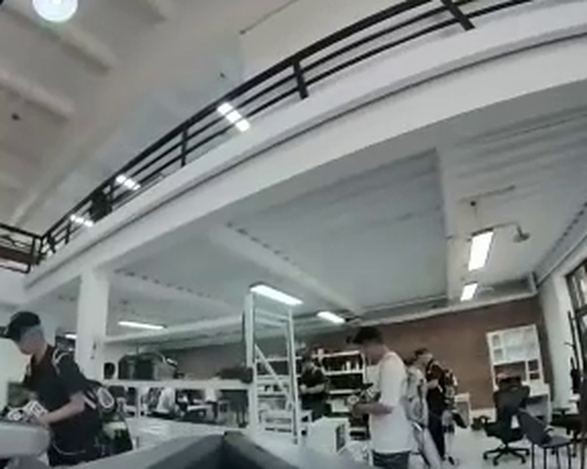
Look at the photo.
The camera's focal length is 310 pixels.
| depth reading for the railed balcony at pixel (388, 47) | 2.16 m |
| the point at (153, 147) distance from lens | 3.12 m |
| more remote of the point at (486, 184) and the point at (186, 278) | the point at (186, 278) |
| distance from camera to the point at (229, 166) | 2.16 m |
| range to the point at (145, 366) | 2.26 m |
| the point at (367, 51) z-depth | 2.21 m |
